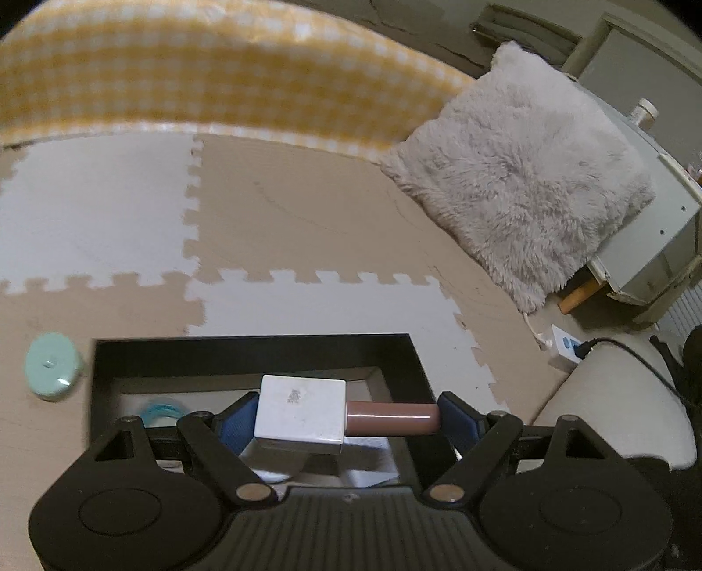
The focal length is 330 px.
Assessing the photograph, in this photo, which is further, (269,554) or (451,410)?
(451,410)

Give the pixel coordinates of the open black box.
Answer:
(255,347)

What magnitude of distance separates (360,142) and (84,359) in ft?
1.713

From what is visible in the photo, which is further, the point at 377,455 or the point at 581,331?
the point at 581,331

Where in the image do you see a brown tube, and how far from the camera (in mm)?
[391,419], 137 mm

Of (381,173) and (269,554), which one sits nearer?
(269,554)

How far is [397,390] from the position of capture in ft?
0.761

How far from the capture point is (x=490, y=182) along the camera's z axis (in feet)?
1.354

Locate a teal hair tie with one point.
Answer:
(160,413)

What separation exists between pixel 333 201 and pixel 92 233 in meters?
0.299

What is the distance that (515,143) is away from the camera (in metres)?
0.378

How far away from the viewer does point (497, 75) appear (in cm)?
38.7

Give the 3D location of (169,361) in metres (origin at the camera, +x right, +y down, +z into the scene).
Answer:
(-0.104, 0.024, 0.168)

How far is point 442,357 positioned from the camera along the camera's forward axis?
32.7 centimetres

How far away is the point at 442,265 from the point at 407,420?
1.088ft

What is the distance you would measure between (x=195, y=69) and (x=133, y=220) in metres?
0.232

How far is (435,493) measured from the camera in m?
0.060

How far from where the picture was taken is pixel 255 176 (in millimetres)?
383

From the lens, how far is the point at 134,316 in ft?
0.714

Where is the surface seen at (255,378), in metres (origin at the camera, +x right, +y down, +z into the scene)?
(-0.064, 0.039, 0.213)

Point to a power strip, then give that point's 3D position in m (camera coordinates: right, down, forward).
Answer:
(566, 347), at (0.332, 0.041, 0.421)

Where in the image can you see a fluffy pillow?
(527, 176)
